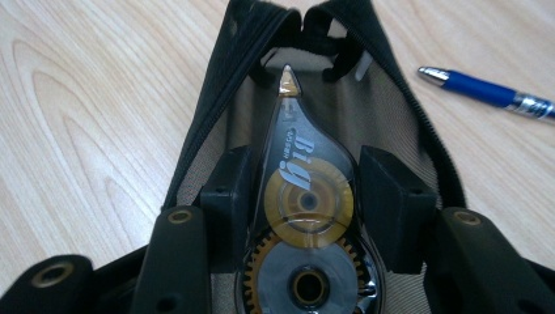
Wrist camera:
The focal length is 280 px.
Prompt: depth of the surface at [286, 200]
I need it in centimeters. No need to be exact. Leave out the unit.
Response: 9

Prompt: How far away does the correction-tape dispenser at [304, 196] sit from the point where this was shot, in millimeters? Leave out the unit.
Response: 85

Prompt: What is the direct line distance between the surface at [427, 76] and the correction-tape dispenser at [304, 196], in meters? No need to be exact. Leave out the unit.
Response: 0.14

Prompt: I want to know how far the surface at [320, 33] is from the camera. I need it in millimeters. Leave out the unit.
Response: 140

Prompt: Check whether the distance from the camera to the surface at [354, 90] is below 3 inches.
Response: No

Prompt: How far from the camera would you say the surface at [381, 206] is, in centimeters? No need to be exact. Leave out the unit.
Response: 8

